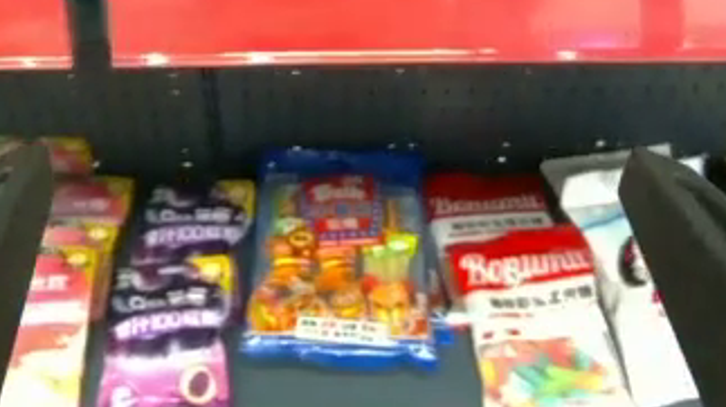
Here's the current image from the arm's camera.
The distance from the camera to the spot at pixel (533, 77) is 28.8 in.
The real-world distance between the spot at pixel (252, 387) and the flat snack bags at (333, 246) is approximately 5.7 in.
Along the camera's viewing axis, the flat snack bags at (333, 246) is 26.5 in out.
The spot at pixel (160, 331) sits 24.5 in from the camera.
